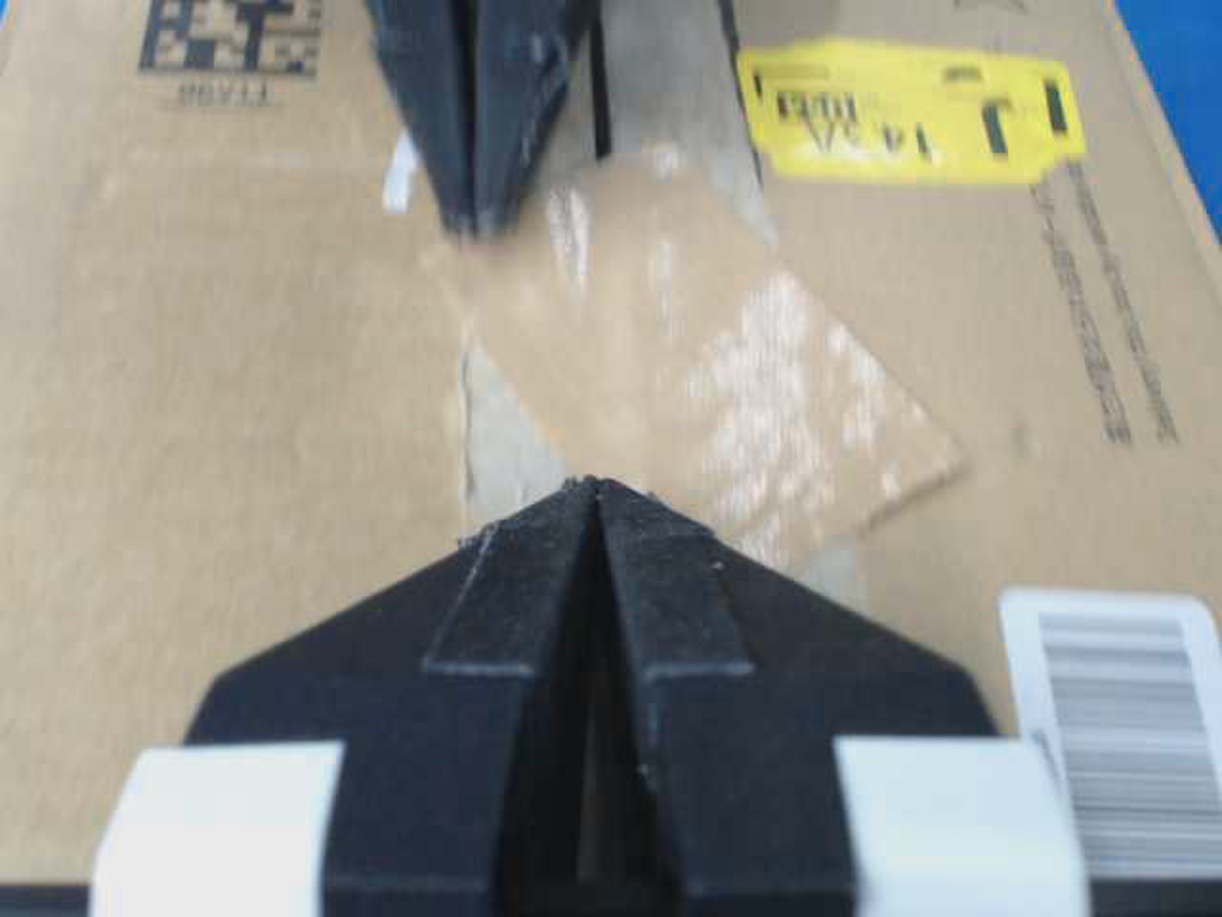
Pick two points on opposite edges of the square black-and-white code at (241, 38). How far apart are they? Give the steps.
Physical size: about 3.0 cm
Endpoints: (146, 38), (319, 38)
Size in the image = 319 - 146 = 173 px
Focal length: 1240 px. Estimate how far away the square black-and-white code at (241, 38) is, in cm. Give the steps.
Distance from the camera = focal length * physical size / size in the image = 1240 * 3.0 / 173 = 21.5 cm
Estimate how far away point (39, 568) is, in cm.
16.6
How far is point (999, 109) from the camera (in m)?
0.22
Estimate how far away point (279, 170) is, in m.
0.20
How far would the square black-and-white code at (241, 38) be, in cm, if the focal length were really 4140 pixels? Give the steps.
Distance from the camera = focal length * physical size / size in the image = 4140 * 3.0 / 173 = 71.8 cm
